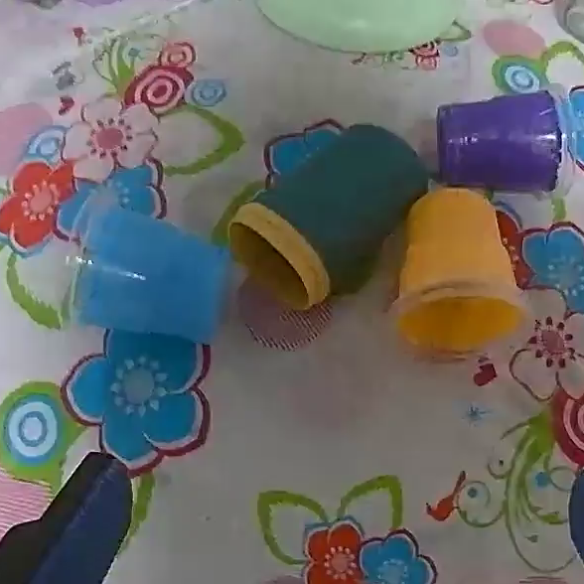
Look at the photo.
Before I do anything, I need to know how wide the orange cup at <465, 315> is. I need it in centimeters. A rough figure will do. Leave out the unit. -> 6
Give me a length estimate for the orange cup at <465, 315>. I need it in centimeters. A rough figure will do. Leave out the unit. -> 9
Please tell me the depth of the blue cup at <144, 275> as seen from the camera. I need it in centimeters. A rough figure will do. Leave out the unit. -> 29
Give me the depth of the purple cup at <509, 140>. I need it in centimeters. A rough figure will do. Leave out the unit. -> 36
